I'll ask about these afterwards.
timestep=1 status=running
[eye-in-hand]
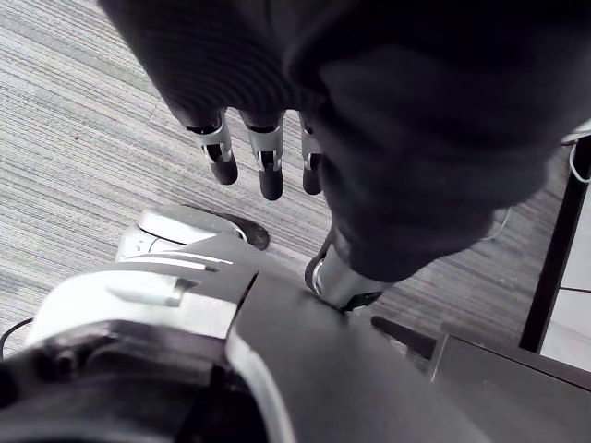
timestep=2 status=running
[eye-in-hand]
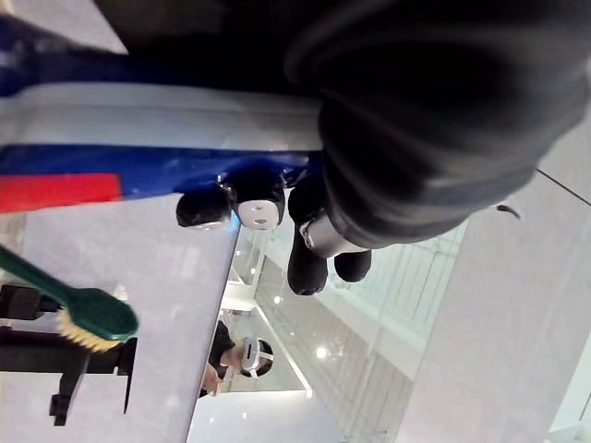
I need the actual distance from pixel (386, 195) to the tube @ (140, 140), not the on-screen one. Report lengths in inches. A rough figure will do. 2
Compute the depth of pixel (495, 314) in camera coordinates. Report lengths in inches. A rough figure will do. 37
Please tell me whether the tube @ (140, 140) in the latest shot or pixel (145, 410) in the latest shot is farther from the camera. pixel (145, 410) in the latest shot
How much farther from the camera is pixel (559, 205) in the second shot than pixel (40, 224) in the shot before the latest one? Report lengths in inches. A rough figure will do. 15
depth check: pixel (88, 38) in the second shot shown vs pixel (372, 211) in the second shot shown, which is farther pixel (88, 38) in the second shot shown
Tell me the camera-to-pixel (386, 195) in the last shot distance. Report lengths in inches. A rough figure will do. 3
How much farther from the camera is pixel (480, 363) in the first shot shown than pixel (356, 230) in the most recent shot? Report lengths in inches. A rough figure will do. 11
